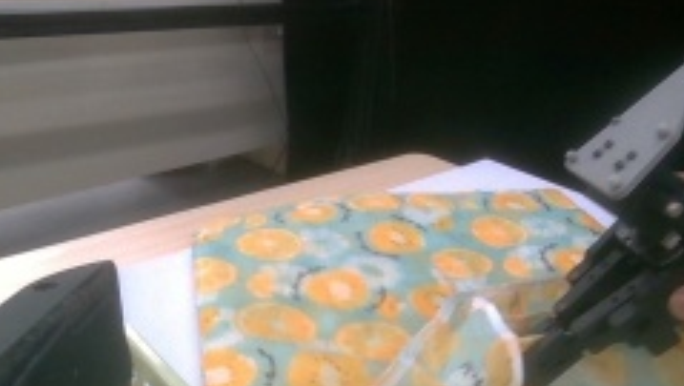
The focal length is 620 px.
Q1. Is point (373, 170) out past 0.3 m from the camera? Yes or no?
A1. Yes.

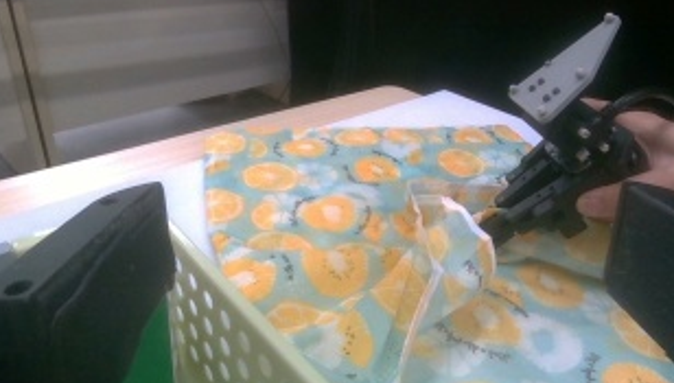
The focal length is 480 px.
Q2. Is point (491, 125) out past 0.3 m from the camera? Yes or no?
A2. Yes.

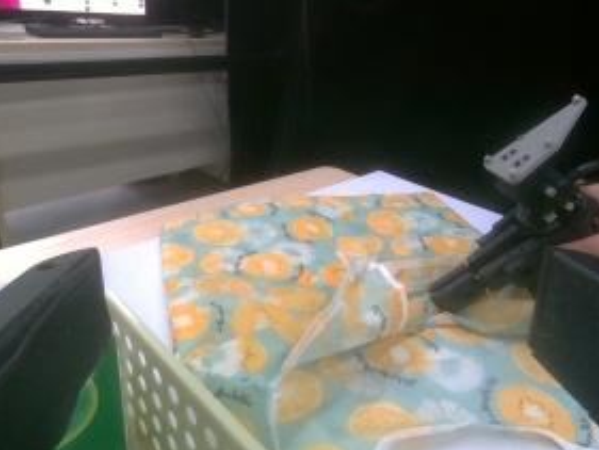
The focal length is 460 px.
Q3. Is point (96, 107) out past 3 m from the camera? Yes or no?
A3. No.

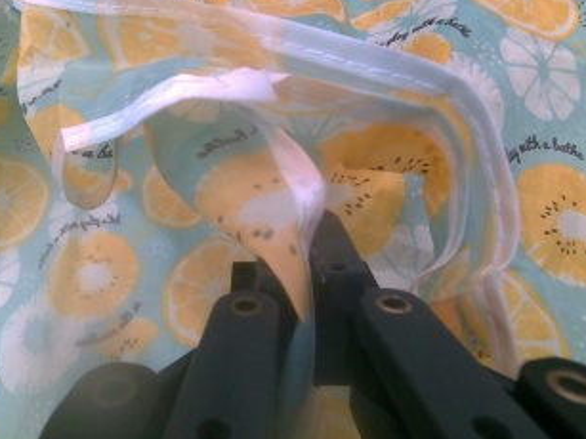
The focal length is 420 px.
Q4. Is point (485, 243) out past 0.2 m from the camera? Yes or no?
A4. No.

